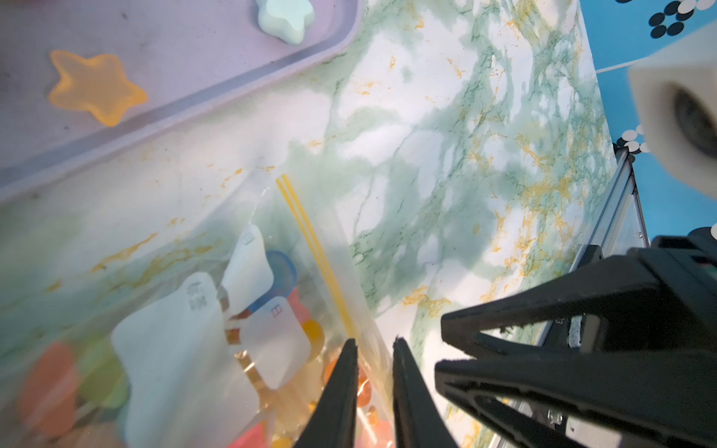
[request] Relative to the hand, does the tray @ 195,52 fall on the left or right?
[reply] For alignment with the tray @ 195,52, the direction of travel is left.
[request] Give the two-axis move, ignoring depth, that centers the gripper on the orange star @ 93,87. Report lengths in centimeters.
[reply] For a straight-on approach to the orange star @ 93,87, shift the end effector 8.6 centimeters left and 8.5 centimeters up.
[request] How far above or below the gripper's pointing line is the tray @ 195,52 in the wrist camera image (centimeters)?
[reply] Measured in the wrist cam image, the tray @ 195,52's vertical distance from the end effector's aim line is 9.6 centimeters up.
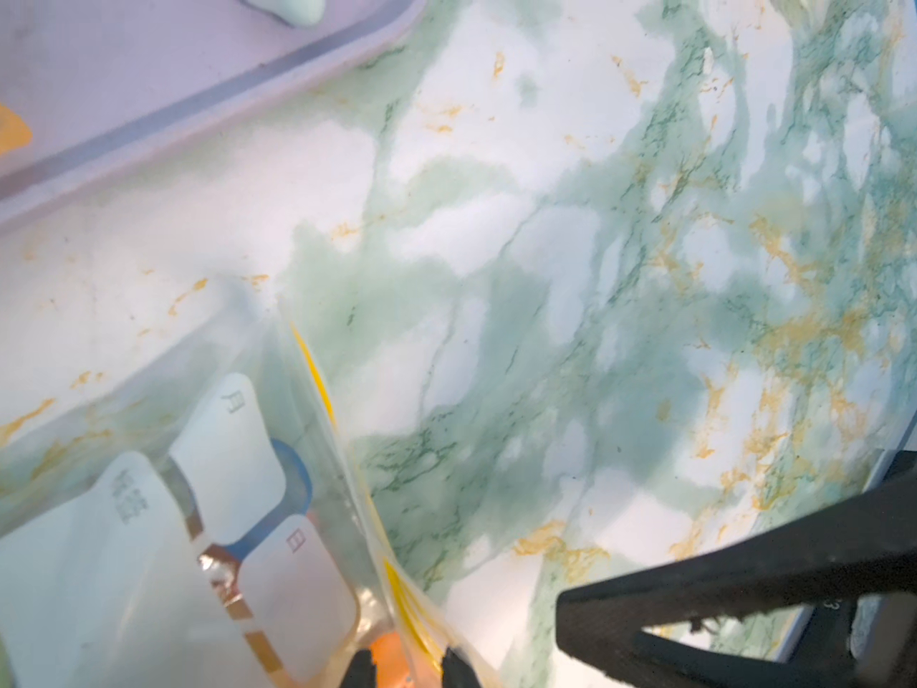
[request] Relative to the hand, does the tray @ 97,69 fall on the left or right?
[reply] For alignment with the tray @ 97,69, the direction of travel is left.
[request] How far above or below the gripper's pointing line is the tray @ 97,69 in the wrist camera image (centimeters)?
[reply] Measured in the wrist cam image, the tray @ 97,69's vertical distance from the end effector's aim line is 10.0 centimeters up.
